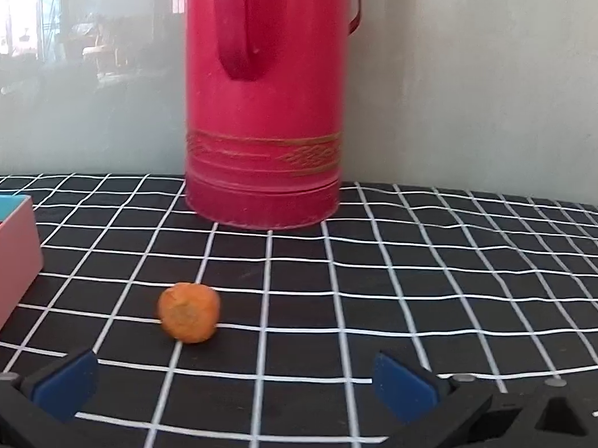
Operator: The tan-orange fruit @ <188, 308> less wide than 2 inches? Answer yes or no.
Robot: Yes.
